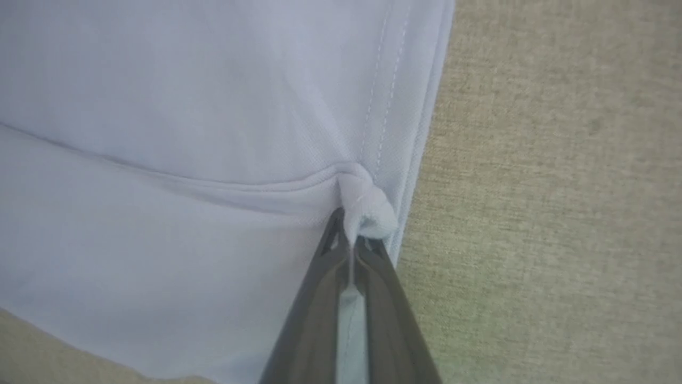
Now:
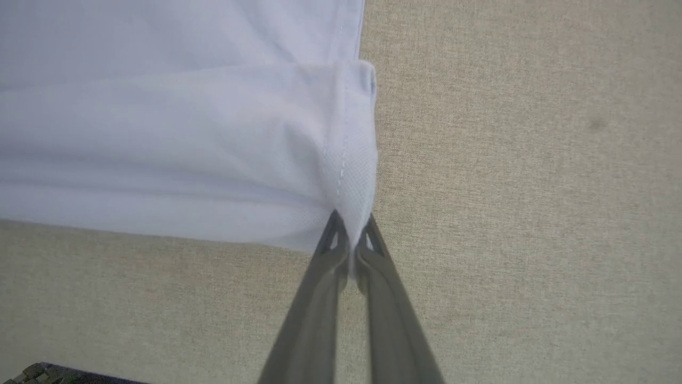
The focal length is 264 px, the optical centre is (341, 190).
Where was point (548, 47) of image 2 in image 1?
out of view
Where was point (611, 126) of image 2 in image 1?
out of view
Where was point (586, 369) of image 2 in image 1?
out of view
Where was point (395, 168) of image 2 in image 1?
[512, 257]
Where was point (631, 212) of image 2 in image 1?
out of view
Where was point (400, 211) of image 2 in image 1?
[513, 327]
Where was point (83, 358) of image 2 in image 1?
out of view
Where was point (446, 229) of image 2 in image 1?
[586, 356]
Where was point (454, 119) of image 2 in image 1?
[638, 167]
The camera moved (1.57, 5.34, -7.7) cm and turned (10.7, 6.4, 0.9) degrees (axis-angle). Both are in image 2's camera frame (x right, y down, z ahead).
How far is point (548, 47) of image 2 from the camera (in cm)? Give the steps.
In image 1: out of view, so can't triangulate
Depth ≈ 17.8 cm
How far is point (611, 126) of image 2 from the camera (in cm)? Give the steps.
In image 1: out of view, so can't triangulate
Depth ≈ 17.6 cm
